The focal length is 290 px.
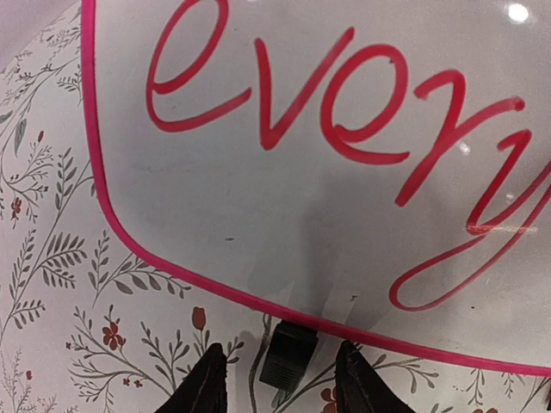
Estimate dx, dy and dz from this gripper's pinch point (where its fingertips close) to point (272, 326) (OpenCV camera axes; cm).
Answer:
(-0.3, -0.4, 1.8)

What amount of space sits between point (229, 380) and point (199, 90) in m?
0.109

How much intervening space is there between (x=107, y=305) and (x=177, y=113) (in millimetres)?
104

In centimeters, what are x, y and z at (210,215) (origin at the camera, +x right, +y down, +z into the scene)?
(-1.8, 0.3, 8.0)

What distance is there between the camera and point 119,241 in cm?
12.7

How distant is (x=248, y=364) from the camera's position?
10.8 cm

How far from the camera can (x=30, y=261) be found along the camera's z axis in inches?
5.08

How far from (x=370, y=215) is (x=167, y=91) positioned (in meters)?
0.058

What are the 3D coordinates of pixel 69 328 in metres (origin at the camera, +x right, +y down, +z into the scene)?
(-0.108, 0.064, 0.117)

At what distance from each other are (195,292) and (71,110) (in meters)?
0.146

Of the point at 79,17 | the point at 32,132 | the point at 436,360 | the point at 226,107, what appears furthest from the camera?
the point at 79,17

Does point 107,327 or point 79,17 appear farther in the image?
point 79,17

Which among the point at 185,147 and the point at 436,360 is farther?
the point at 436,360

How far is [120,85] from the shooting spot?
67 millimetres

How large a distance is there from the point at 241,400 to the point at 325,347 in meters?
0.043

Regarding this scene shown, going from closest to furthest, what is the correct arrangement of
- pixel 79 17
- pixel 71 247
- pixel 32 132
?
pixel 71 247 → pixel 32 132 → pixel 79 17

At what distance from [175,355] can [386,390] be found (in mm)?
90

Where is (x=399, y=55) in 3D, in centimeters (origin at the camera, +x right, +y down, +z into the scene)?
(2.4, -3.0, 4.9)

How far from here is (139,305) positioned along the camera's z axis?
0.118m

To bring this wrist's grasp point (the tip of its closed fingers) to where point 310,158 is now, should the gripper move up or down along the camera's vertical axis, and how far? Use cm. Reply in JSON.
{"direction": "up", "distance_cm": 6.3}

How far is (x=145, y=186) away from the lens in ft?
0.269

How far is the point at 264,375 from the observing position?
0.103 m

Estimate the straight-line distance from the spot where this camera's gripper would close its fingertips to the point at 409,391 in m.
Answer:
0.061

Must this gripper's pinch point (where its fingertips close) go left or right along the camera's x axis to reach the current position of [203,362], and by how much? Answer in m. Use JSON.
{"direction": "left", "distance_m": 0.023}

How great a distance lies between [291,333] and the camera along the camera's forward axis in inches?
3.65

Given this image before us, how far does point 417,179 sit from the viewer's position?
0.060m
